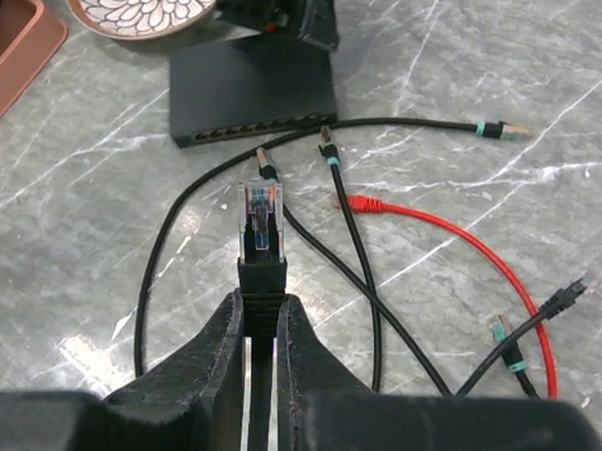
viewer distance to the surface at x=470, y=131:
456 millimetres
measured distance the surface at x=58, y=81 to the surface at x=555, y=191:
509 millimetres
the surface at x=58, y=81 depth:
539 millimetres
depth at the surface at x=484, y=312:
398 millimetres
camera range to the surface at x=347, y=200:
440 millimetres
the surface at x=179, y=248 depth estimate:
450 millimetres
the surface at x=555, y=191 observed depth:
427 millimetres
